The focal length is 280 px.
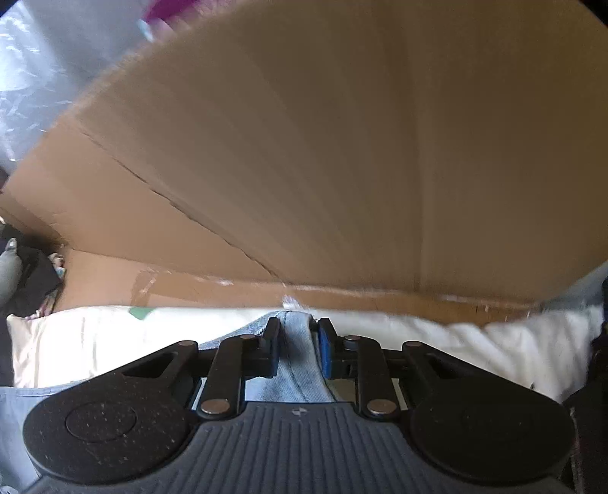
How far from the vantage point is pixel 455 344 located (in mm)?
172

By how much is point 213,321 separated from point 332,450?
8.69 inches

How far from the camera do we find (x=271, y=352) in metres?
0.093

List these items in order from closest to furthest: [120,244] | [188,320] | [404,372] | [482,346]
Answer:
[404,372] < [482,346] < [188,320] < [120,244]

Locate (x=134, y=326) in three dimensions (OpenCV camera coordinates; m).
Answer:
(-0.191, 0.094, 0.273)

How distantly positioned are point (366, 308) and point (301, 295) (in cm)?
6.1

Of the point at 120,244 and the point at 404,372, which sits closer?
the point at 404,372

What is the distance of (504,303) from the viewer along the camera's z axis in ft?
0.568

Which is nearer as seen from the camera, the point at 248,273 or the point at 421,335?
the point at 421,335

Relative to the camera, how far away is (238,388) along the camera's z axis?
0.202 feet

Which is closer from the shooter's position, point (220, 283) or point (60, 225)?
point (220, 283)

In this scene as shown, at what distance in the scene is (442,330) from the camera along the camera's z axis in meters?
0.183

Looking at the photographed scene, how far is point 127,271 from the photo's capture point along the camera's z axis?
352mm

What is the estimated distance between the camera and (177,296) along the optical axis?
29.8 cm

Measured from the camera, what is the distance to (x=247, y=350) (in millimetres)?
89

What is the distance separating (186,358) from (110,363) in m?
0.275

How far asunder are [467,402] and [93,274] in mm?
518

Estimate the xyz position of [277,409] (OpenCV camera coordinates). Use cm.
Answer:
(-0.5, 3.7, 5.5)

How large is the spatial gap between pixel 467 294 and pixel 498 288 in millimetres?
27

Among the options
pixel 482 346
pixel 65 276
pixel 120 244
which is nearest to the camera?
pixel 482 346

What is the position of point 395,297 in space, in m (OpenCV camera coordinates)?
(0.078, 0.042, 0.213)

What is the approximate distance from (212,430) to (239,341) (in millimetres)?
43

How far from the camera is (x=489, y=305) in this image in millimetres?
180
